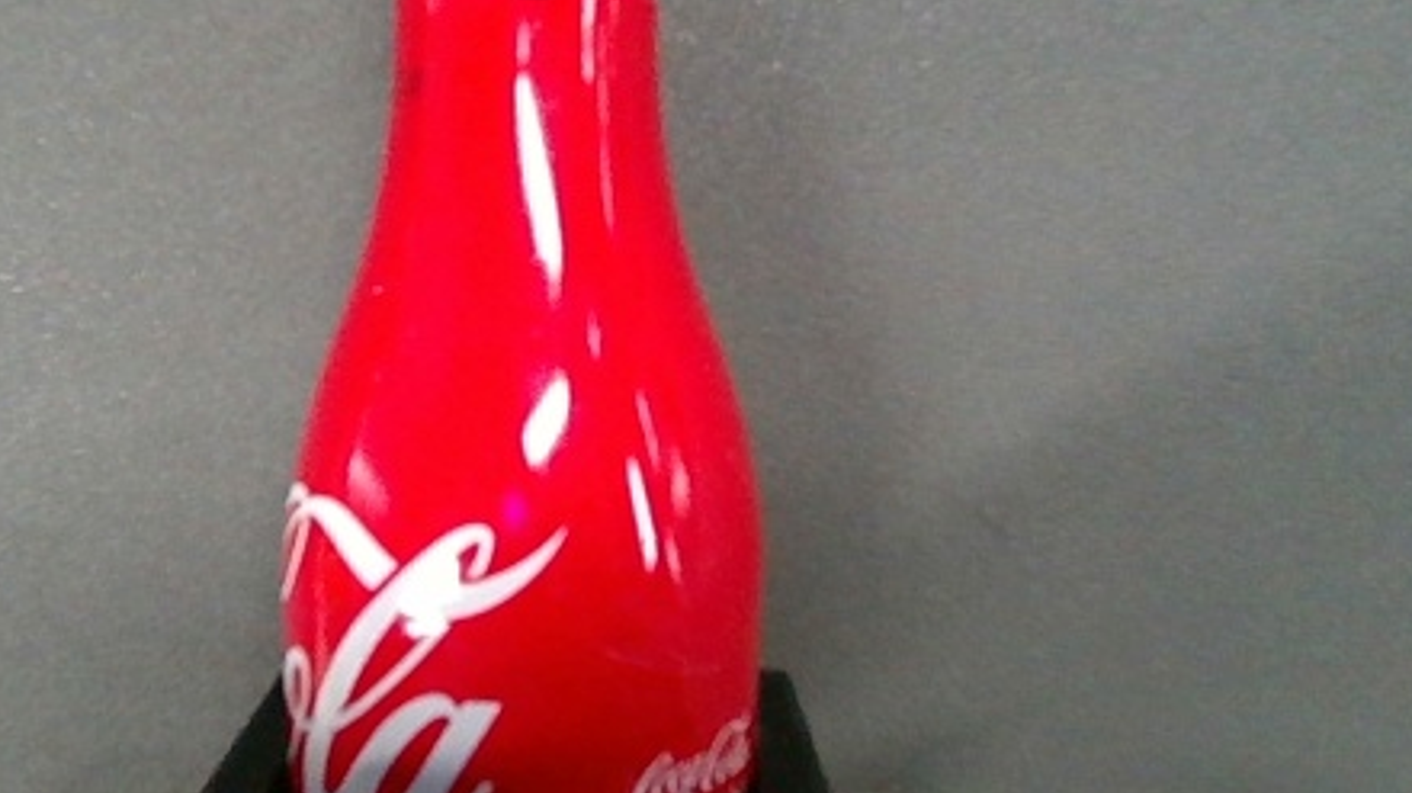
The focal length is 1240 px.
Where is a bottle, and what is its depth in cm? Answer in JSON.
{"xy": [521, 547], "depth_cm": 10.8}
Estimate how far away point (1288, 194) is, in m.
0.15
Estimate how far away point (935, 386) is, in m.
0.16
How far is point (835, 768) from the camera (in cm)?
16.3
